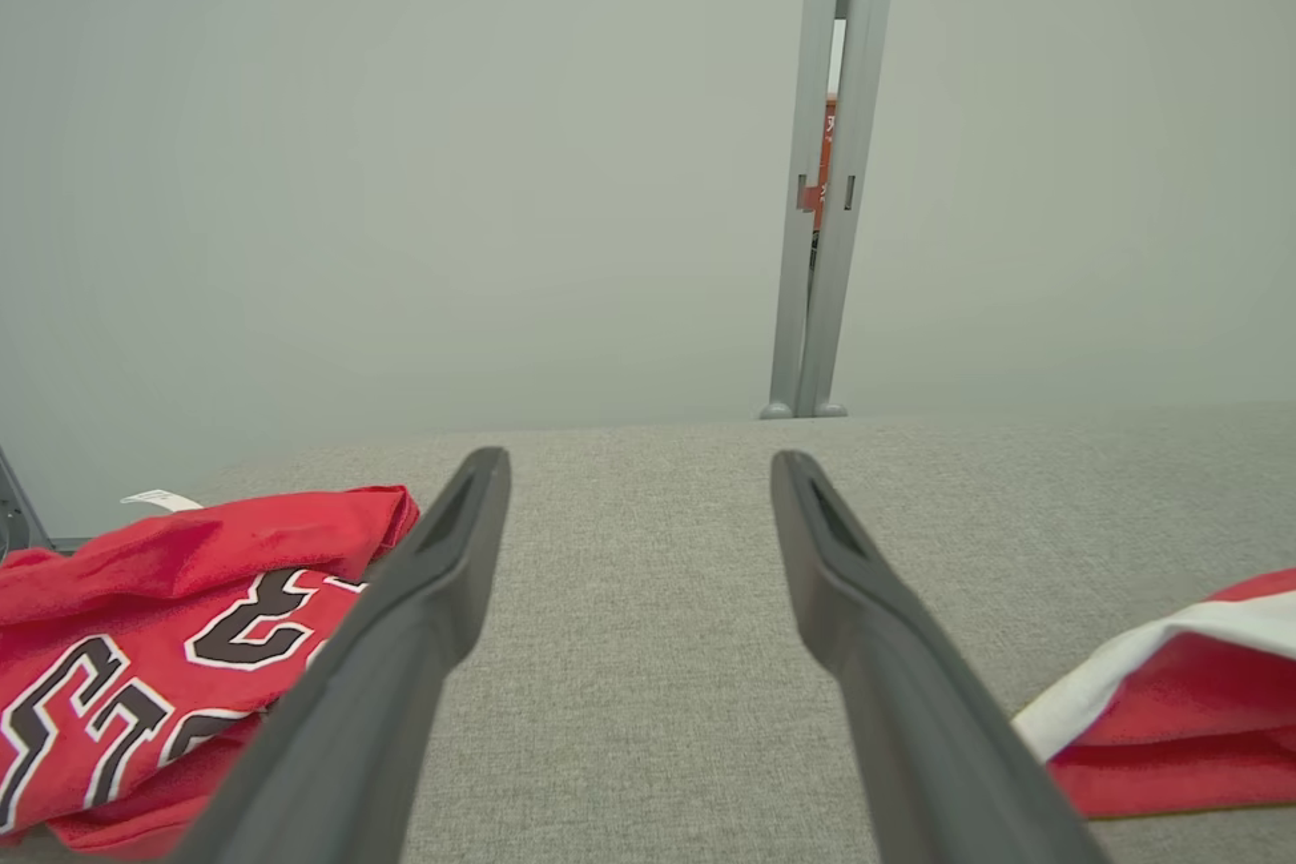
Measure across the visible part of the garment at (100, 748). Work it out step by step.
True size ≈ 10.7 cm
Endpoints: (50, 551), (128, 858)
Size in pixels = √((128 - 50)² + (858 - 551)²) = 317 px
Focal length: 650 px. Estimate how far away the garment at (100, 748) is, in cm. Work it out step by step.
Depth = focal length · true size / size in pixels = 650 · 10.7 / 317 = 21.9 cm
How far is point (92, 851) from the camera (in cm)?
19.0
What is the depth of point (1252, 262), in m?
0.718
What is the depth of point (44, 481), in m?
0.802
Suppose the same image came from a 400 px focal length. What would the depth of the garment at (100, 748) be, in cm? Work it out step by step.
Depth = focal length · true size / size in pixels = 400 · 10.7 / 317 = 13.5 cm
